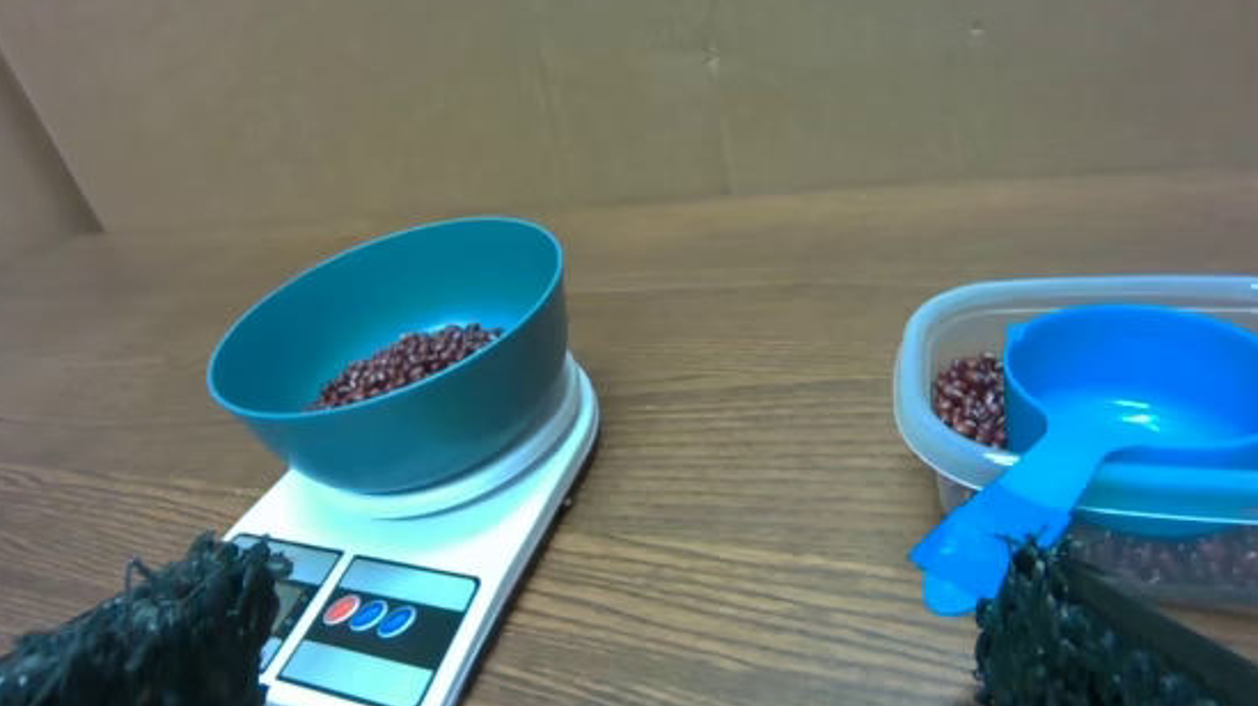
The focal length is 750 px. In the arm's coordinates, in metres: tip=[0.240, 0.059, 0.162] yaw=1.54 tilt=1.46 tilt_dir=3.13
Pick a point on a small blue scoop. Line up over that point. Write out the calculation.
Small blue scoop: at (1146, 383)
Where the gripper would land: below the image
Gap right in the image ≈ 0.178 m
Gap up in the image ≈ 0.170 m
Image right, in the arm's axes = (cos(yaw), sin(yaw)) = (cos(1.54), sin(1.54)) = (0.031, 1.000)
Image up, in the arm's axes = (-sin(yaw), cos(yaw)) = (-1.000, 0.031)
Move = gap right × image right + gap up × image up = 0.178 × (0.031, 1.000) + 0.170 × (-1.000, 0.031) = (-0.164, 0.183) m
Target = tip + move = (0.240, 0.059) + (-0.164, 0.183) = (0.076, 0.242) m
Distance to move = √((-0.164)² + 0.183²) = 0.246 m
Lined up to begin with (within 0.02 m)? 0.246 ≥ 0.02, so no
